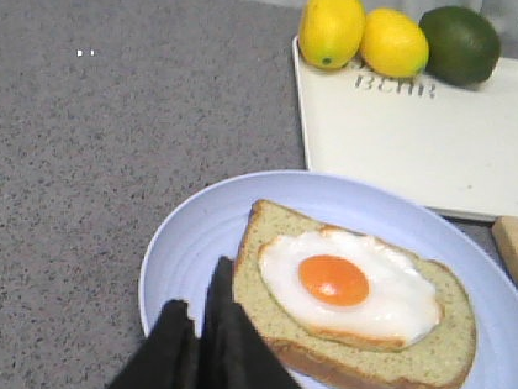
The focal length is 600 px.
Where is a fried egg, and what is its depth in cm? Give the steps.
Position in the image: (354, 290)
Edges: (259, 268), (439, 307)
Span in the image = √((439 − 259)² + (307 − 268)²) = 184 px
True span ≈ 10.3 cm
Distance from the camera = focal length × true span / span in the image = 600 × 10.3 / 184 = 33.6 cm
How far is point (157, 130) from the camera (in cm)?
49.3
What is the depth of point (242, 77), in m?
0.574
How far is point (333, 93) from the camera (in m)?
0.569
